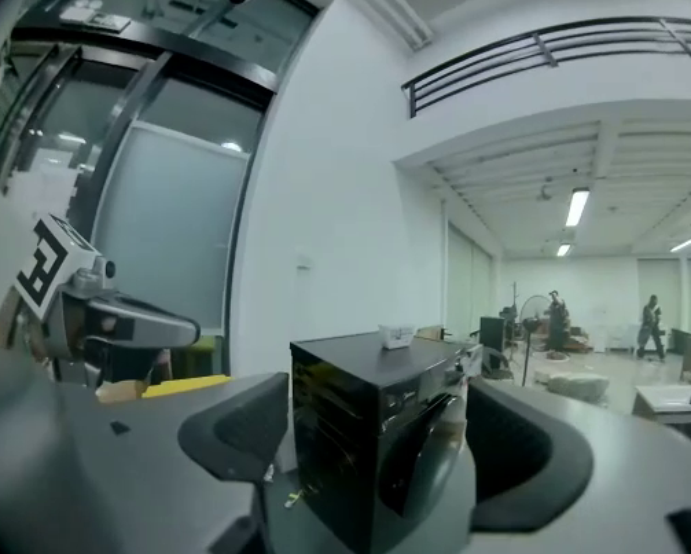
**distance camera the black washing machine near (357,444)**
0.50 meters.

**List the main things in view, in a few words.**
Black washing machine, gripper jaws, robot arm with a black-and-white marker, standing fan, people, railing, ceiling lights

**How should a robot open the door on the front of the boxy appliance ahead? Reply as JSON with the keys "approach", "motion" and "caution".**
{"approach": "hook or grip the free edge of the door", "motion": "pull gently and let the door swing on its hinge", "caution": "keep the gripper clear of the swinging door and do not force the hinge"}

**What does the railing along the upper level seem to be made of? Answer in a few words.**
Dark painted metal

